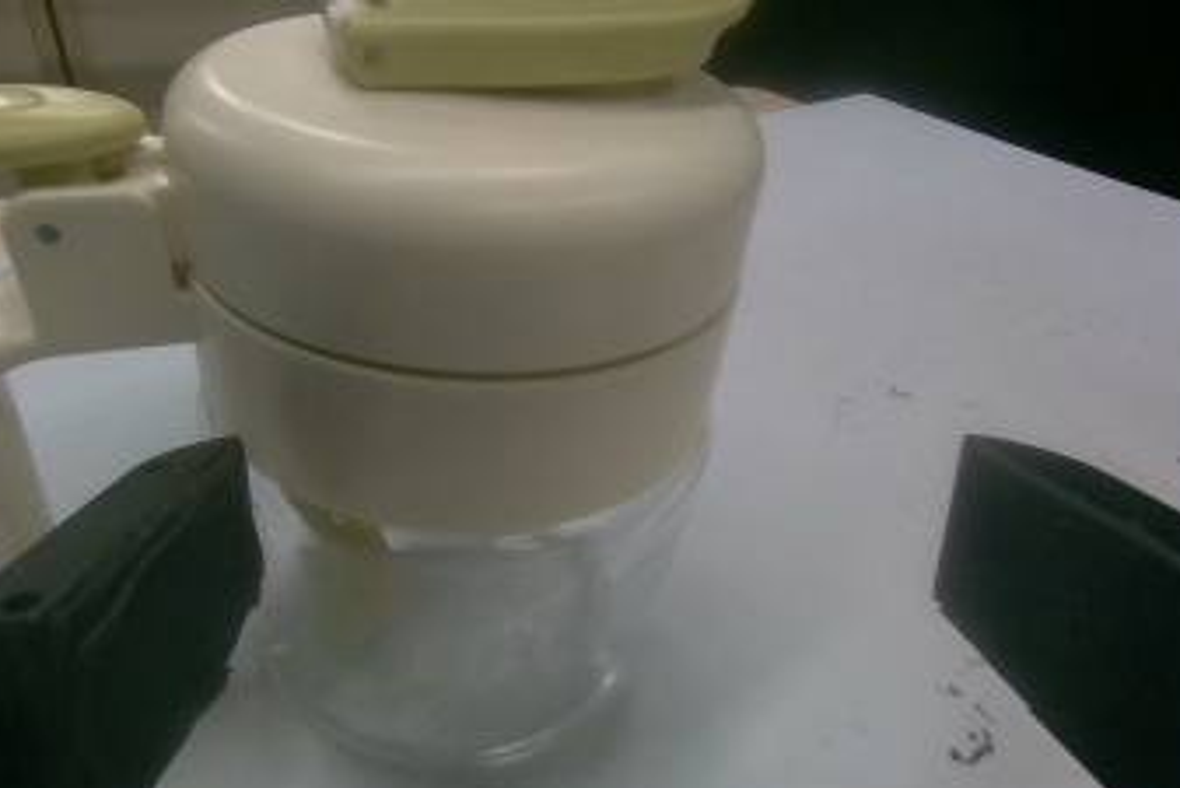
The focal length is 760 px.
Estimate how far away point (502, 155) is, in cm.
7.8
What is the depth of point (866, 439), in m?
0.236
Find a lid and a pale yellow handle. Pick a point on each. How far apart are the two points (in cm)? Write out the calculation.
Lid: at (453, 232), depth ≈ 7.6 cm
Pale yellow handle: at (40, 131), depth ≈ 8.1 cm
Offset across the image ≈ 4.7 cm
Depth offset = 8.1 − 7.6 = 0.5 cm
Distance = √(offset across the image² + depth offset²) = √(4.7² + 0.5²) = 4.7 cm
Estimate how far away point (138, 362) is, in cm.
23.2
